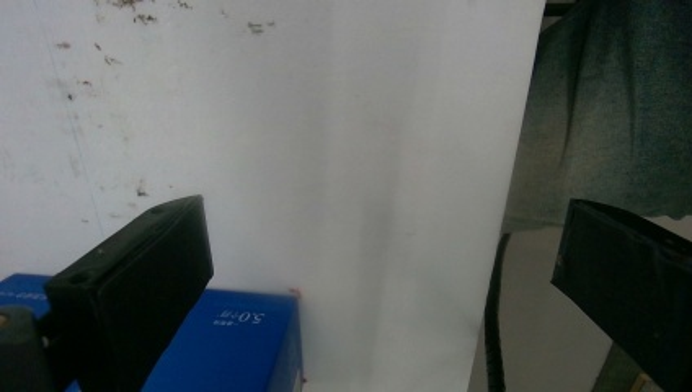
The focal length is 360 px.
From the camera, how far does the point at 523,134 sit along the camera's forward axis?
328mm

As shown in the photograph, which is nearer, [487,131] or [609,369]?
[487,131]

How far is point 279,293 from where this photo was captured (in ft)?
0.92

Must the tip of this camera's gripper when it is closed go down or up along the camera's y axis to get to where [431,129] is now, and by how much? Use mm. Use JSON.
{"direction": "up", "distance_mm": 49}

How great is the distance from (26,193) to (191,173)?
0.14 meters

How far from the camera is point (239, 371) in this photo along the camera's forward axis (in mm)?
215

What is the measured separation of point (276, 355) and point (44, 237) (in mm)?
215

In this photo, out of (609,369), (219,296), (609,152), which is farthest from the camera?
(609,369)

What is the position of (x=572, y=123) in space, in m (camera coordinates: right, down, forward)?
(0.202, -0.065, 0.315)

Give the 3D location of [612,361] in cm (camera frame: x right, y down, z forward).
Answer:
(78.8, 48.9, 104.0)

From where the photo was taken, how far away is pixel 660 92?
0.28 meters

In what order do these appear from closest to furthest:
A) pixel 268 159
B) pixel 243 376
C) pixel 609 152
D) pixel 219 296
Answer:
pixel 243 376
pixel 268 159
pixel 219 296
pixel 609 152

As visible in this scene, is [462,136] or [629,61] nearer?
[462,136]

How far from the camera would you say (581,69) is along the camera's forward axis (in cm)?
30.9

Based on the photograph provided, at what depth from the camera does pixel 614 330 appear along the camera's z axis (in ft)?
0.25

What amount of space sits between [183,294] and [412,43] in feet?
0.60

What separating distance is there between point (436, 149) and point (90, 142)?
0.781 feet

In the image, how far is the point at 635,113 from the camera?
0.29 meters

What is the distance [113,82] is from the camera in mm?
229

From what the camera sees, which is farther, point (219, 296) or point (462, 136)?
point (219, 296)

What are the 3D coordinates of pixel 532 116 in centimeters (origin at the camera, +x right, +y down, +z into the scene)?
(17.1, -7.3, 32.4)

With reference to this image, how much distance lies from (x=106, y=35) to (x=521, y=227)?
38.9cm

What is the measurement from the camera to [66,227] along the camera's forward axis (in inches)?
10.83

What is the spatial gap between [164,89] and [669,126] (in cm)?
38.9

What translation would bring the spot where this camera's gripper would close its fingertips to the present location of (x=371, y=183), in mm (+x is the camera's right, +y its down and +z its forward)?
(7, -16, 125)

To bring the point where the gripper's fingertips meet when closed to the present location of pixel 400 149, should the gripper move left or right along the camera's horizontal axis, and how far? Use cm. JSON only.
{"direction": "right", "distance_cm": 2.5}

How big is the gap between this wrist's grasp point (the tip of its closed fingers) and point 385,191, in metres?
0.13
